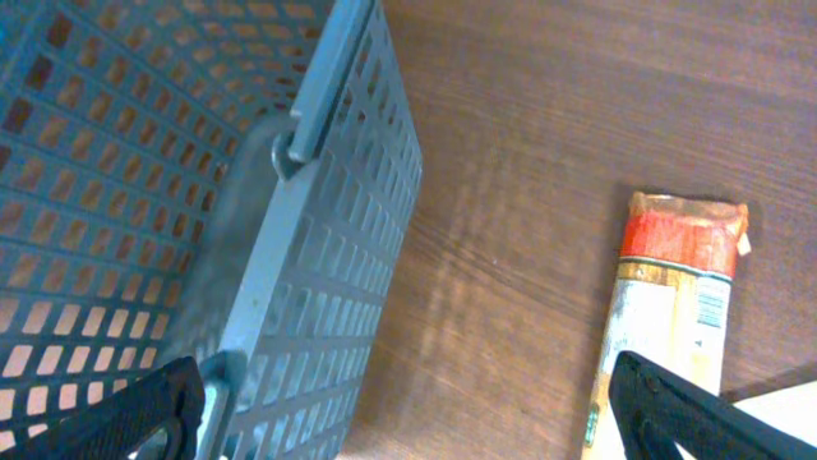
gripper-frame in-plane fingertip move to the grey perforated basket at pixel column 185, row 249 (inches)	left by 9.7; down by 5.7
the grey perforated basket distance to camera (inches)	17.8
